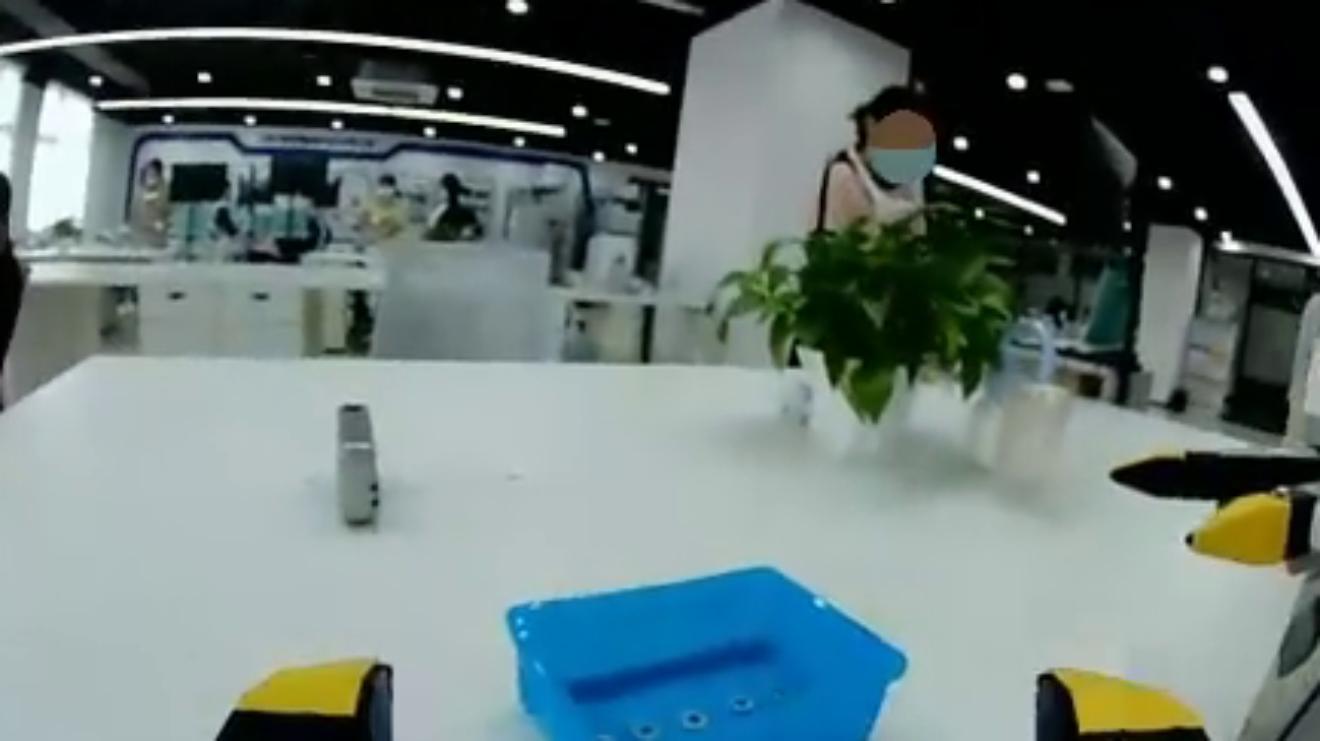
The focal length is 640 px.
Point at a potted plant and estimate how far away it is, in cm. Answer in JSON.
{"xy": [885, 303], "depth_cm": 70.0}
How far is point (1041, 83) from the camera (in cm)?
368.2
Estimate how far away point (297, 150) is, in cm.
420.7
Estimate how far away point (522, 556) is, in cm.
44.9
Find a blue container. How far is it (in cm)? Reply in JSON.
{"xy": [675, 696], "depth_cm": 31.3}
